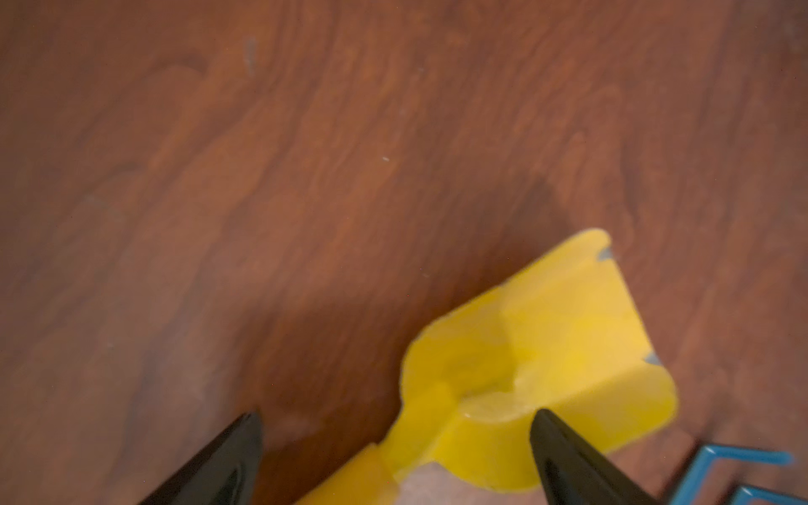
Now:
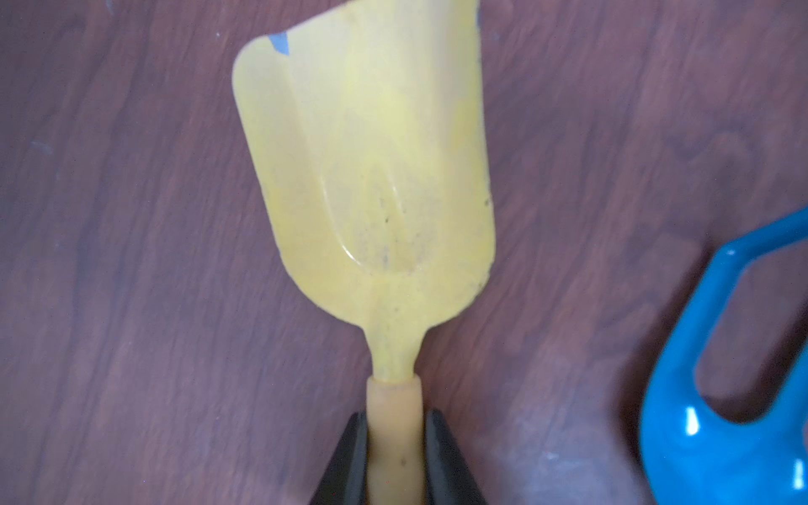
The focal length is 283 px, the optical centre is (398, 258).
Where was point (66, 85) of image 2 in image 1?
[161, 139]
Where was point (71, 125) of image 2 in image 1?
[161, 194]
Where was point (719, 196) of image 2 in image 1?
[709, 409]
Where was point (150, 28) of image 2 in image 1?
[302, 116]
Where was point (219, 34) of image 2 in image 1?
[386, 158]
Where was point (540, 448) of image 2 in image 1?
out of view
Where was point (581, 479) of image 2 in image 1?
out of view
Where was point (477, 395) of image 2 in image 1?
out of view
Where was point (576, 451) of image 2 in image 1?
out of view
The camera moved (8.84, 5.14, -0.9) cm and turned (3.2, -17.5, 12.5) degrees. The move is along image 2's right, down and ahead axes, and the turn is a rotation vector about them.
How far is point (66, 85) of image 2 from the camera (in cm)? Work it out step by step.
Same point in image 1: (161, 139)
Lens distortion: small, but non-square pixels can throw off triangulation
Estimated depth: about 11.7 cm
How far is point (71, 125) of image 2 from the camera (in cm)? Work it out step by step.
Same point in image 1: (161, 194)
Lens distortion: small
Without the rotation = (161, 194) rotated by (-3.2, 17.5, -12.5) degrees = (277, 255)
Disparity in x = 277 - 71 = 206 px
Pixels from centre = 277 - 398 = -121 px
Depth = (focal length * move right - pixels from centre * move ahead) / disparity = (283 * 8.84 - (-121) * (-0.9)) / 206 = (2501.72 - 108.9) / 206 = 2392.82 / 206 = 11.6 cm
